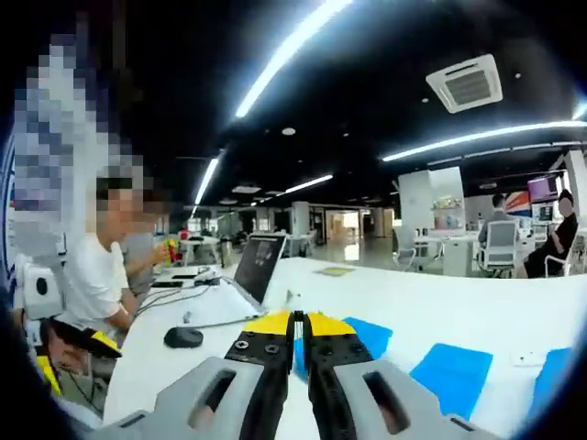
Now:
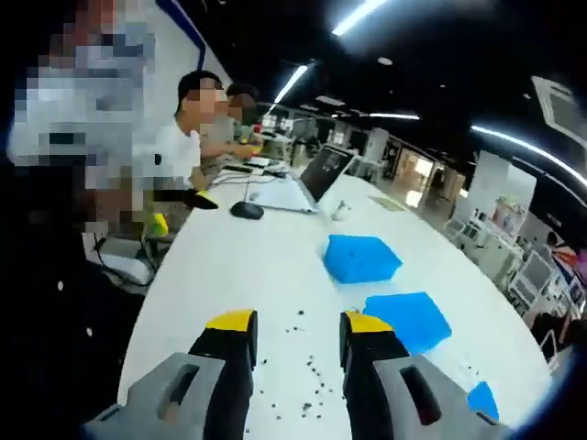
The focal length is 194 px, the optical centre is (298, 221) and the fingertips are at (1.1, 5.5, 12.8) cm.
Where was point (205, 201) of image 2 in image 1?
[112, 351]
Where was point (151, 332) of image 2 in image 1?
out of view
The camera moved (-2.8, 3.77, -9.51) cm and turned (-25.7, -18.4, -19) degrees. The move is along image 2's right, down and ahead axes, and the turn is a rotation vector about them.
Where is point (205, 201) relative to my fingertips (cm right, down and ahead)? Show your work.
Match in image 1: (112, 351)
Lens distortion: too large to triangulate
Estimated depth ~ 30.4 cm
Right of the camera ~ -15.8 cm
Down from the camera ~ -3.5 cm
From the fingertips = (right, down, depth) - fingertips = (-15.8, -3.5, 30.4) - (1.1, 5.5, 12.8) = (-16.9, -9.0, 17.6) cm
Is that point where the fingertips would close? no
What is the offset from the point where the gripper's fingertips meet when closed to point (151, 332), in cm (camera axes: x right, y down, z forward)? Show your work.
Match in image 1: out of view, so can't triangulate
Estimated depth ~ 18.1 cm
Right of the camera ~ -20.8 cm
Down from the camera ~ 15.7 cm
From the fingertips = (right, down, depth) - fingertips = (-20.8, 15.7, 18.1) - (1.1, 5.5, 12.8) = (-21.9, 10.2, 5.3) cm
Is that point where the fingertips would close? no
